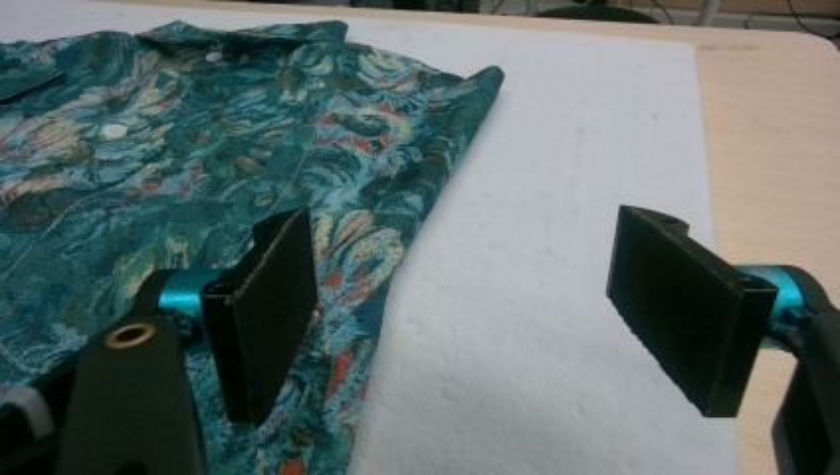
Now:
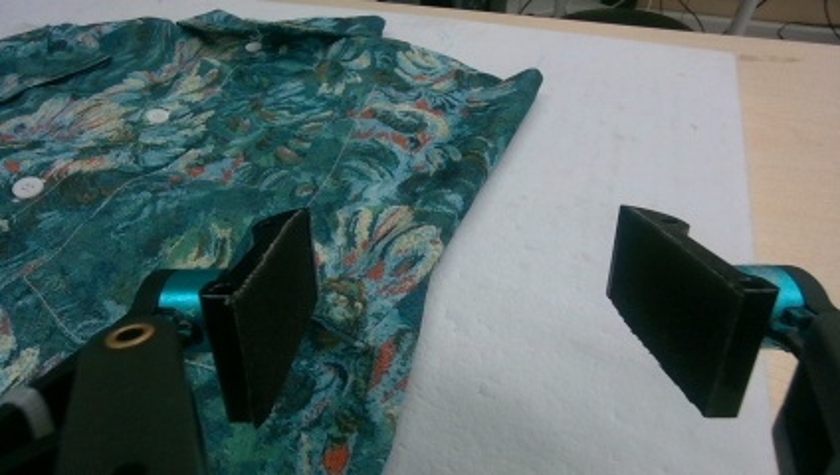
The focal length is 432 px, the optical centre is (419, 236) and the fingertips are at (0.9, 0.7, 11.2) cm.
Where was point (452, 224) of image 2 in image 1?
[413, 226]
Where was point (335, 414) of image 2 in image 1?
[291, 428]
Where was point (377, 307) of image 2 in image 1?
[333, 315]
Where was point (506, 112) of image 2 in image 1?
[466, 111]
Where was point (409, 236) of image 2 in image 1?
[367, 240]
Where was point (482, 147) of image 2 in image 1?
[442, 147]
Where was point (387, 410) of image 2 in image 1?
[344, 420]
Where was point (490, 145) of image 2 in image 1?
[450, 144]
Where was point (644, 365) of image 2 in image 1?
[608, 358]
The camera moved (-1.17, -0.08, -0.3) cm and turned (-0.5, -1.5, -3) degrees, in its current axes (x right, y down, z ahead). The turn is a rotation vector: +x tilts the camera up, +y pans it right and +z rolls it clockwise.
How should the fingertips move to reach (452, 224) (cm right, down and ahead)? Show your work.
Same point in image 1: (413, 226)
Lens distortion: small
With the camera's turn undone = (413, 226) rotated by (0.5, 1.5, 3) degrees = (425, 222)
Disparity in x = 425 - 452 = -27 px
Pixels from centre = 425 - 419 = 6 px
Depth = (focal length * move right - pixels from centre * move ahead) / disparity = (432 * (-1.17) - 6 * (-0.3)) / (-27) = (-505.44 - (-1.8)) / (-27) = -503.64 / (-27) = 18.7 cm
Right of the camera = (x - centre x) * depth / focal length = (452 - 419) * 18.7 / 432 = 1.4 cm
Down from the camera = (y - centre y) * depth / focal length = (224 - 236) * 18.7 / 432 = -0.5 cm
From the fingertips = (right, down, depth) - fingertips = (1.4, -0.5, 18.7) - (0.9, 0.7, 11.2) = (0.5, -1.2, 7.5) cm
Between the fingers? no
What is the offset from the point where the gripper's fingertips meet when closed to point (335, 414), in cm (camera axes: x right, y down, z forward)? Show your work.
Same point in image 1: (291, 428)
Lens distortion: small
With the camera's turn undone = (291, 428) rotated by (0.5, 1.5, 3) degrees = (294, 415)
Disparity in x = 294 - 335 = -41 px
Pixels from centre = 294 - 419 = -125 px
Depth = (focal length * move right - pixels from centre * move ahead) / disparity = (432 * (-1.17) - (-125) * (-0.3)) / (-41) = (-505.44 - 37.5) / (-41) = -542.94 / (-41) = 13.2 cm
Right of the camera = (x - centre x) * depth / focal length = (335 - 419) * 13.2 / 432 = -2.6 cm
Down from the camera = (y - centre y) * depth / focal length = (414 - 236) * 13.2 / 432 = 5.4 cm
From the fingertips = (right, down, depth) - fingertips = (-2.6, 5.4, 13.2) - (0.9, 0.7, 11.2) = (-3.5, 4.7, 2.0) cm
Between the fingers? no
